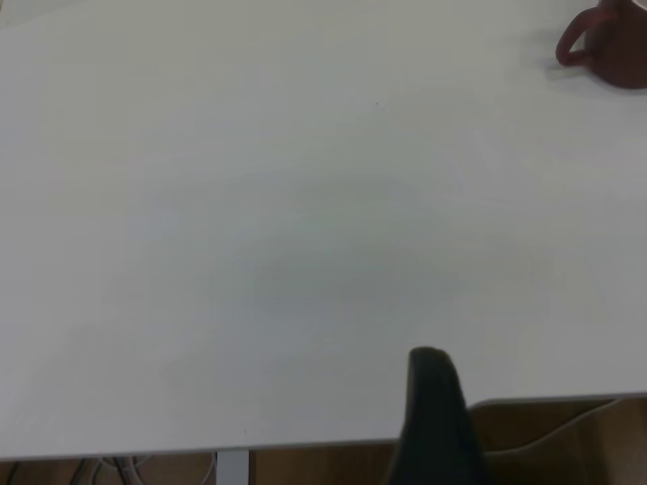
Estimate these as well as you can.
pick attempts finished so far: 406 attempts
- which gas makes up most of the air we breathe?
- nitrogen
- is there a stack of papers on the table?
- no, there aren't any papers on it.
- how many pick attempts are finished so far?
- 406 attempts
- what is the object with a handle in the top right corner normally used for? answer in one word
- drinking
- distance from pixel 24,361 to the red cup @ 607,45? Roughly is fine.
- About 56 centimetres
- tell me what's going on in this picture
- it's a view down onto a mostly empty white tabletop, with a dark red mug partly in view at the top right. a dark gripper finger pokes in from the bottom, and some cables and a brownish floor show past the table's edge.
